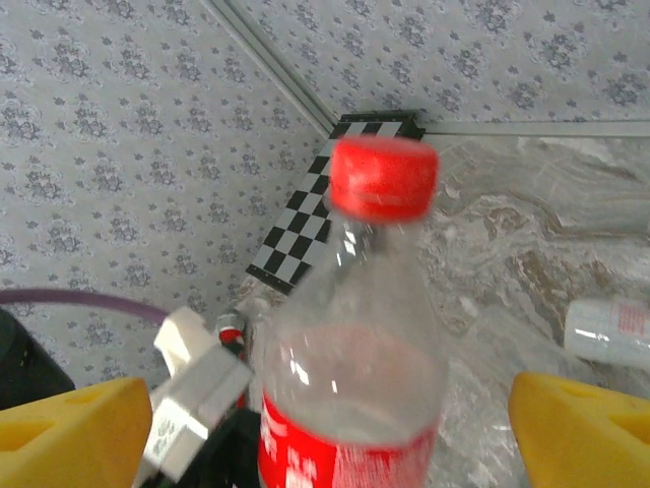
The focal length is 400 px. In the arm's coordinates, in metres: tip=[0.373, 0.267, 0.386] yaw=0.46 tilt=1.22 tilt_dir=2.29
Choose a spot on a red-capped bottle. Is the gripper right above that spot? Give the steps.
Red-capped bottle: at (355, 371)
Spot straight below the gripper: (413, 433)
Offset right in the image ≈ -0.008 m
Offset up in the image ≈ 0.015 m
Image right, in the arm's axes = (cos(yaw), sin(yaw)) = (cos(0.46), sin(0.46)) = (0.896, 0.444)
Image up, in the arm's axes = (-sin(yaw), cos(yaw)) = (-0.444, 0.896)
Move = offset right × image right + offset up × image up = -0.008 × (0.896, 0.444) + 0.015 × (-0.444, 0.896) = (-0.014, 0.010) m
Goal = tip + move = (0.373, 0.267) + (-0.014, 0.010) = (0.359, 0.277) m
Length of the move = √((-0.014)² + 0.010²) = 0.017 m
Lined up (within 0.02 m)? 0.017 < 0.02, so yes
